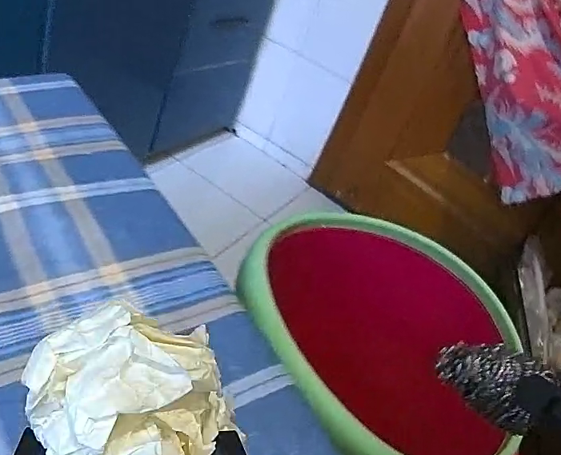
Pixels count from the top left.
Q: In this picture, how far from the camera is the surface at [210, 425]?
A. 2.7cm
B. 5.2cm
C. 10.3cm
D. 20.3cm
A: C
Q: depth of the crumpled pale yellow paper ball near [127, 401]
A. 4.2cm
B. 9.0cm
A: B
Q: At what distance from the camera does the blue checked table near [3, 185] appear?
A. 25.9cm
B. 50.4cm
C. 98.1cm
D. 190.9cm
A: A
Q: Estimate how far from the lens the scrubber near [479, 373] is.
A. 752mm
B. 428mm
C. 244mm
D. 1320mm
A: C
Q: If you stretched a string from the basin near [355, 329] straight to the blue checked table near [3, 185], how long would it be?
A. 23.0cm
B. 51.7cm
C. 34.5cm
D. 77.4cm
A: C
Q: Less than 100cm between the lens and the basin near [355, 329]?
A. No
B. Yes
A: B
